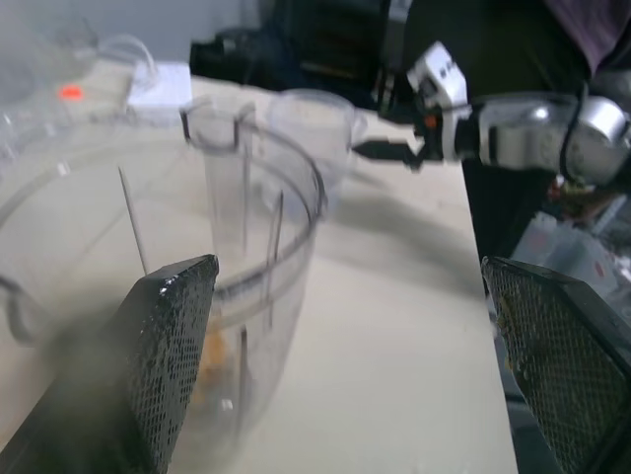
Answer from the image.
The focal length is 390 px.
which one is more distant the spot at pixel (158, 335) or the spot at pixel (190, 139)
spot at pixel (190, 139)
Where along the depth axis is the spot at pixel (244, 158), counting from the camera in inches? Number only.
8.2
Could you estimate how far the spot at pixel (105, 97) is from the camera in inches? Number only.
23.2
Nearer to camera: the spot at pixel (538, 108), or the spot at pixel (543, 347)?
spot at pixel (543, 347)
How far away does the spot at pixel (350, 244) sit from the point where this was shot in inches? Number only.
15.8
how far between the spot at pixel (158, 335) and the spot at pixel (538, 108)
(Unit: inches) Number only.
15.8
